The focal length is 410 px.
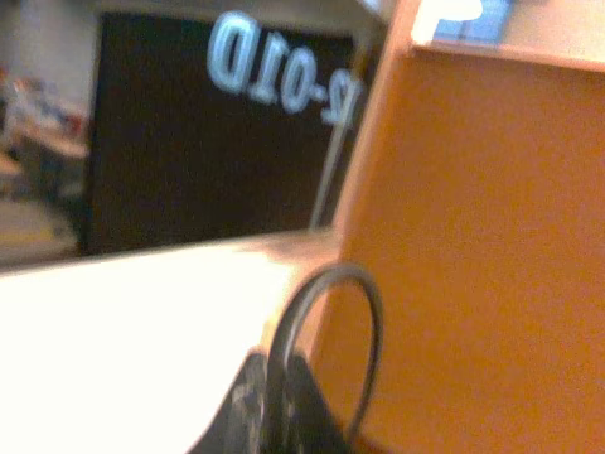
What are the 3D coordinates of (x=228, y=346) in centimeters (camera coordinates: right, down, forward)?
(-12.0, 19.3, 65.7)

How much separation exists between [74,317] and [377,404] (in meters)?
0.682

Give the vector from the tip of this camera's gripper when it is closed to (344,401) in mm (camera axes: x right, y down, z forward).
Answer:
(99, 359, 829)

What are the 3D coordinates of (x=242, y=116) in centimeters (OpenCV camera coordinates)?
(-8.5, -15.6, 57.5)

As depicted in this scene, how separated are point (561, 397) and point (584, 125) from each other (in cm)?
44.3

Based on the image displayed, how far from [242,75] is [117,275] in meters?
0.304

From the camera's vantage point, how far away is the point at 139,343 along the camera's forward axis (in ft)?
1.598

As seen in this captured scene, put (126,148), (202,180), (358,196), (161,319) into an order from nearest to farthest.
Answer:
(126,148), (161,319), (202,180), (358,196)

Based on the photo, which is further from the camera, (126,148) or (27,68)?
(126,148)

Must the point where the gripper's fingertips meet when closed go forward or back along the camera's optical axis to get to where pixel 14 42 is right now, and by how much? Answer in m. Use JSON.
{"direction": "forward", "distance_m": 0.235}

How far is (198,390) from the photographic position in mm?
629

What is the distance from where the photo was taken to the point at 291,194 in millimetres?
743

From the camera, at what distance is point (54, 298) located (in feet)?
1.248

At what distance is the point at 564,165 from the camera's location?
0.667 meters

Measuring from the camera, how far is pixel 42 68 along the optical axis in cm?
35.2

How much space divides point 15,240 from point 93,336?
0.127 m

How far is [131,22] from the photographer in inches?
15.81

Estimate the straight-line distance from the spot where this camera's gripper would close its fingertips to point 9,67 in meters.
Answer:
0.381

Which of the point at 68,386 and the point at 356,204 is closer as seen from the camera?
the point at 68,386

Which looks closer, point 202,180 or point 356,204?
point 202,180

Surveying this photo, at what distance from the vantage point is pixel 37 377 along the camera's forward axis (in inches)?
15.23

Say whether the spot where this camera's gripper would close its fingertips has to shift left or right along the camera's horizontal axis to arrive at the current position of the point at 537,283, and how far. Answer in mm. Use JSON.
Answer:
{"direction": "right", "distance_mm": 398}

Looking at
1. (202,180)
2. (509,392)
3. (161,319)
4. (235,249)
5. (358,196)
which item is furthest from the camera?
(358,196)

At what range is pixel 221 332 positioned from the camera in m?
0.626

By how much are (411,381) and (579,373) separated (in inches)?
11.27

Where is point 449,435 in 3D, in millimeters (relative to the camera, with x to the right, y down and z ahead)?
(284, 405, 802)

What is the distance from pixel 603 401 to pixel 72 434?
30.21 inches
